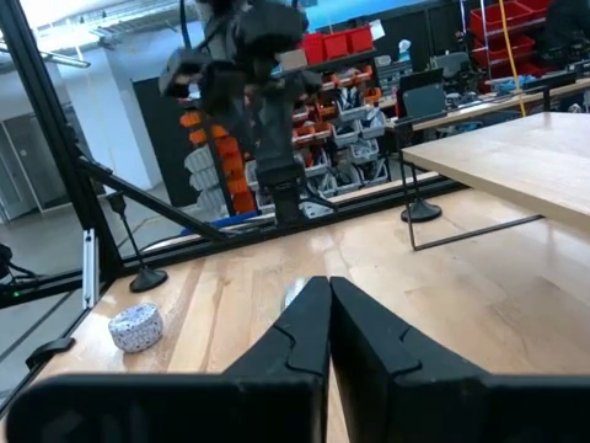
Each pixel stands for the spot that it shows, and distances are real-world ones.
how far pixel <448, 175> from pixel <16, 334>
3.30 m
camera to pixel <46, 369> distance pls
0.50 m
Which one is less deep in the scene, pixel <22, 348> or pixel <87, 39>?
pixel <22, 348>
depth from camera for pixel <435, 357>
0.06 m
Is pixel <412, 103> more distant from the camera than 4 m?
nope
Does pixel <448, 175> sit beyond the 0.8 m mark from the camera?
nope
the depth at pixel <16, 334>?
2.76 m
